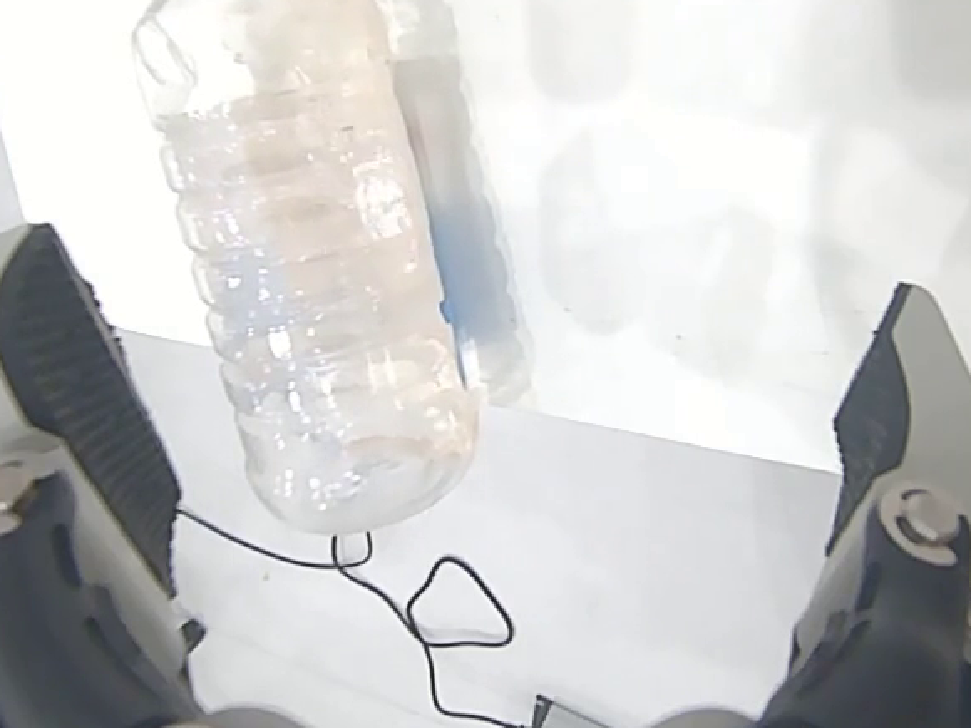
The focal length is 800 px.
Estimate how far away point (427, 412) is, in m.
0.218
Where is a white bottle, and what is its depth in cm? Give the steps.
Pixel: (256, 52)
Edge pixels: (178, 197), (407, 140)
Span in the image = sqrt((407 - 178)^2 + (197 - 140)^2) = 236 px
Physical span: about 5.9 cm
Depth = focal length * physical span / span in the image = 800 * 5.9 / 236 = 20.0 cm
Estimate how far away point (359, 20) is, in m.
0.197
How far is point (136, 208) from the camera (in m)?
0.297
